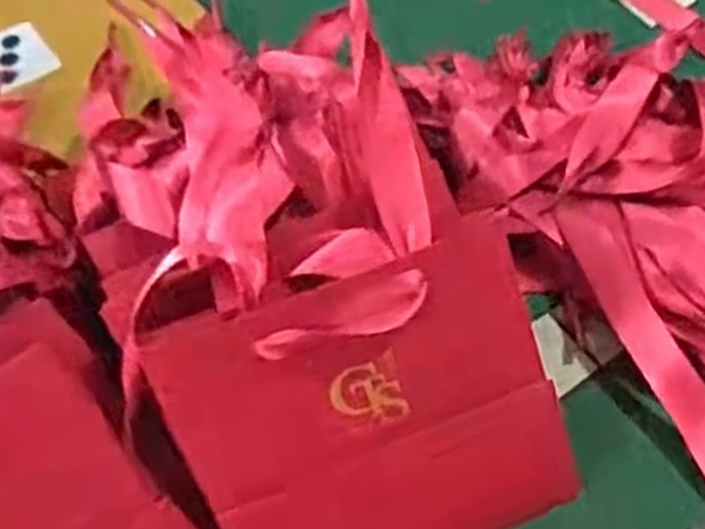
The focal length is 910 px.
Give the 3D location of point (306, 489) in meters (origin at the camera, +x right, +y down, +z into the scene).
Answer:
(-0.018, 0.090, 0.367)

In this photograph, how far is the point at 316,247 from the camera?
1.163 feet

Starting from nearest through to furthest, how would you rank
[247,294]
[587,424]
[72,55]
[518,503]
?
[247,294], [518,503], [587,424], [72,55]

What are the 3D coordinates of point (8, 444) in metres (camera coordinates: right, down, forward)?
(-0.119, 0.064, 0.346)

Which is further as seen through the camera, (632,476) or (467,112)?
(467,112)

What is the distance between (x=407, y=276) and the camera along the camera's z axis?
1.127 feet

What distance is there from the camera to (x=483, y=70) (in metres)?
0.496

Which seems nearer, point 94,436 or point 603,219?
point 94,436

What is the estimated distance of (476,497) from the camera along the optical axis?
373mm

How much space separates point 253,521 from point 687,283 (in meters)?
0.214

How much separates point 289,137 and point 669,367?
0.634 feet

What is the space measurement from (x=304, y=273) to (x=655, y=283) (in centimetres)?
16.5

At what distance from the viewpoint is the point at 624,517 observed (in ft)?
1.311

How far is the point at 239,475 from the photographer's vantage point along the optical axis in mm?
360

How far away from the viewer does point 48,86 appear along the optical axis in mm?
551

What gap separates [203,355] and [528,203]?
186 mm

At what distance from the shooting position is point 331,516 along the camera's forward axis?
372 millimetres

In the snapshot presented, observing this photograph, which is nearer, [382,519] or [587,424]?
[382,519]

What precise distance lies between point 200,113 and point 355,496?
17.0cm

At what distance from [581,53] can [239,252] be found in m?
0.239

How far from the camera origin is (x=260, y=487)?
0.363 m

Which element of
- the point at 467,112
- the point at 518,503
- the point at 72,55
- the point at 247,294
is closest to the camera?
the point at 247,294

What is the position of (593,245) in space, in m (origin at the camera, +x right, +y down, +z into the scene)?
(0.114, -0.009, 0.422)
